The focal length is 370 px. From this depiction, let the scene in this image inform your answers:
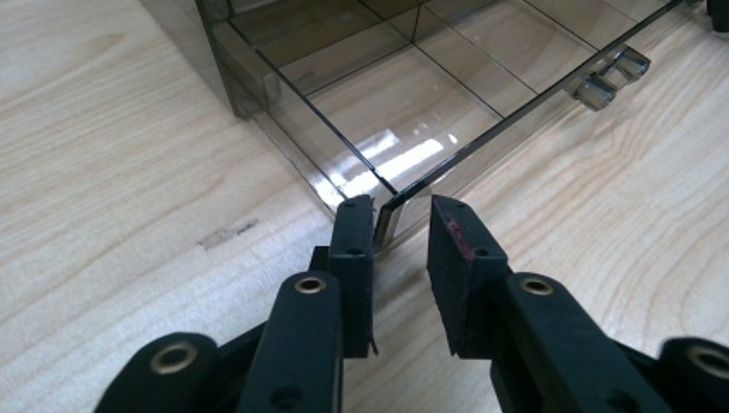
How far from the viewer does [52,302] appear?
0.337ft

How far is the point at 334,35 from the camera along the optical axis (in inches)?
6.33

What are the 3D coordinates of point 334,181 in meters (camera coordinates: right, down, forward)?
(-0.010, -0.008, 0.122)

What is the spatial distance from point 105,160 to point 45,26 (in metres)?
0.085

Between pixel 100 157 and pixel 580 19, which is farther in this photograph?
pixel 580 19

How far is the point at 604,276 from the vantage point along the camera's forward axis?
0.117 metres

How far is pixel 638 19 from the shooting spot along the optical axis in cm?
19.3

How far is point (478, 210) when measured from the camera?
0.124m

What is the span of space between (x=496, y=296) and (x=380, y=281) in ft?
0.152

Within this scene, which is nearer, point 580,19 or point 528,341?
point 528,341

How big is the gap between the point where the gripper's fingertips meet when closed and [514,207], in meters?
0.045

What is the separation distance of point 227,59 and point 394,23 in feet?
0.331

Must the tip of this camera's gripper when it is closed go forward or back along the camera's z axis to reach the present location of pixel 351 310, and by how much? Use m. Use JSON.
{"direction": "back", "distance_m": 0.040}

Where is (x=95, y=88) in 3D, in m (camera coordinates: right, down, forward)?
(-0.105, -0.046, 0.144)

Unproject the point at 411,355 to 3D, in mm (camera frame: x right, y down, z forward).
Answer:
(13, 40, 102)

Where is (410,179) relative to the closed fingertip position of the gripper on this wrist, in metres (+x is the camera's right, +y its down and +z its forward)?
(0.006, -0.017, 0.018)

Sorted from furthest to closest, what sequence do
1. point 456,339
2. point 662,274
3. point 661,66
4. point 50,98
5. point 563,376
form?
point 661,66 > point 50,98 > point 662,274 > point 456,339 > point 563,376

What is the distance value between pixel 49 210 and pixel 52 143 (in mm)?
28

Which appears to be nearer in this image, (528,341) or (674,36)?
(528,341)

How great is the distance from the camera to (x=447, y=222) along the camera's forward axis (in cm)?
8.4

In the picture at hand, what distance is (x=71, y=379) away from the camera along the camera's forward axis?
0.307 ft

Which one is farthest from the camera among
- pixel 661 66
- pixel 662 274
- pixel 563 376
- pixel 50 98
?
pixel 661 66

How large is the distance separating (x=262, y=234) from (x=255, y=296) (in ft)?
0.065

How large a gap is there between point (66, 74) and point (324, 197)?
11.8cm

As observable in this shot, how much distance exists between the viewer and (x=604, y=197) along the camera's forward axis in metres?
0.133

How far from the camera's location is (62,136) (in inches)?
5.17

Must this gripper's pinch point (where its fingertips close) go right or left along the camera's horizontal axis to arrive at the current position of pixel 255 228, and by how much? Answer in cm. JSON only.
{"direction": "left", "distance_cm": 4.4}
